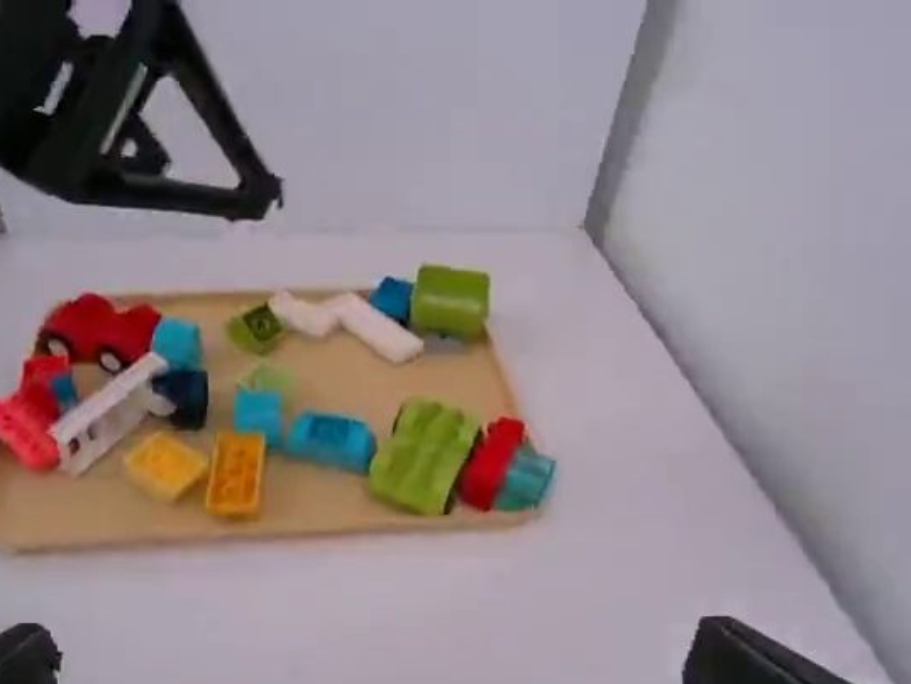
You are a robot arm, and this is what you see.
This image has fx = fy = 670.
If someone accidentally deleted half the image and the part of the tan tray at [27, 512] vanished, which half went, left or right? -> Left
Pulling the yellow block at [163, 466] to centre it in the picture: is the trailing edge its left or right side? -> Left
